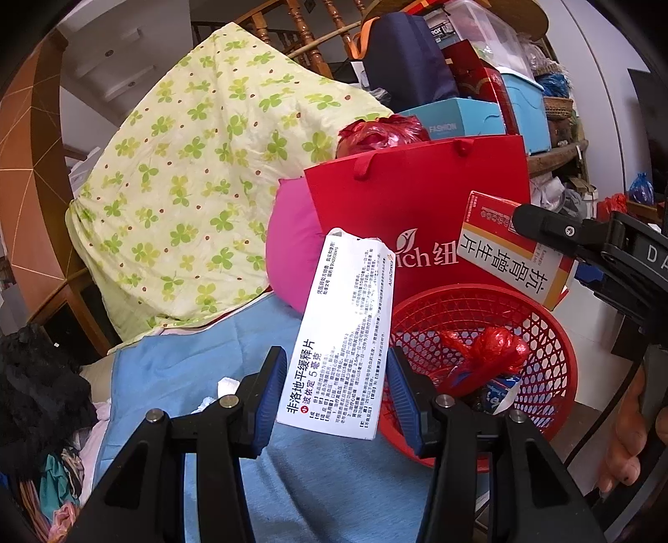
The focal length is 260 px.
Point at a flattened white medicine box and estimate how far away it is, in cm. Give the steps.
Position in the image: (342, 334)
Endpoints: (301, 324), (388, 344)
Size in the image = sqrt((388 - 301)**2 + (344 - 324)**2) = 89 px
Actual size ~ 4.2 cm
Distance from the camera = focal length * actual size / size in the image = 260 * 4.2 / 89 = 12.3 cm
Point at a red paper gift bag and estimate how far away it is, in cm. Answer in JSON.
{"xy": [422, 200], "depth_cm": 30.3}
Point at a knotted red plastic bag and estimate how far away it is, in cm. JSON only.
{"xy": [488, 355], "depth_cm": 26.5}
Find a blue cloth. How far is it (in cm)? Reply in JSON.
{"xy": [175, 376], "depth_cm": 59.0}
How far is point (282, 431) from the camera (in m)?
0.350
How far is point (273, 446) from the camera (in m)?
0.327
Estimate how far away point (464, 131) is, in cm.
45.4
